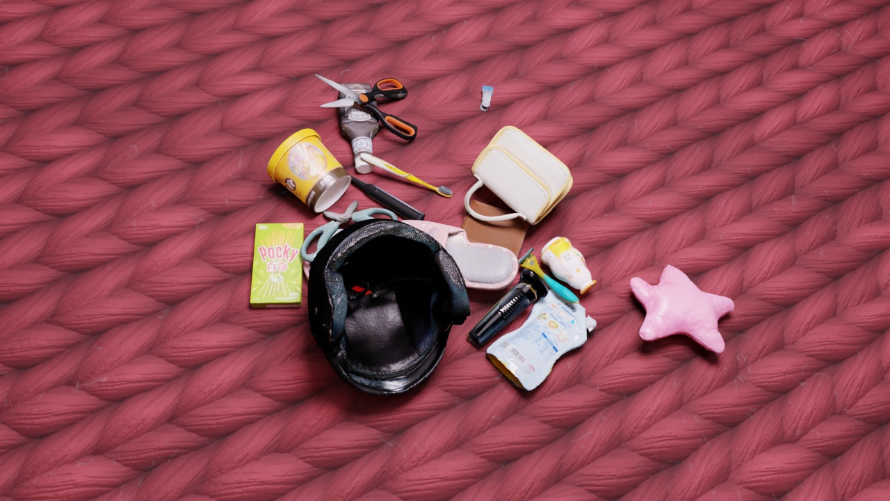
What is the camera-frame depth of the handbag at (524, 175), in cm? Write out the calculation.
Edges: (534, 140), (473, 218)
True size parallel to the image plane ≈ 18.0 cm
Size in pixels = √((534 - 473)² + (218 - 140)²) = 99 px
Focal length ≈ 640 px
Distance = focal length × true size / size in pixels = 640 × 18.0 / 99 = 116.4 cm
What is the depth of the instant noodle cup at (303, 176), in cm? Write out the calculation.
Edges: (281, 143), (338, 200)
True size parallel to the image plane ≈ 14.7 cm
Size in pixels = √((338 - 281)² + (200 - 143)²) = 81 px
Distance = focal length × true size / size in pixels = 640 × 14.7 / 81 = 116.1 cm
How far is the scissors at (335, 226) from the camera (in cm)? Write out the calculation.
Edges: (301, 257), (393, 212)
True size parallel to the image plane ≈ 18.2 cm
Size in pixels = √((393 - 301)² + (257 - 212)²) = 102 px
Distance = focal length × true size / size in pixels = 640 × 18.2 / 102 = 114.2 cm
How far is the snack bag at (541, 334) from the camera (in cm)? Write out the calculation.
Edges: (503, 375), (579, 303)
True size parallel to the image plane ≈ 18.0 cm
Size in pixels = √((579 - 503)² + (375 - 303)²) = 105 px
Distance = focal length × true size / size in pixels = 640 × 18.0 / 105 = 109.7 cm
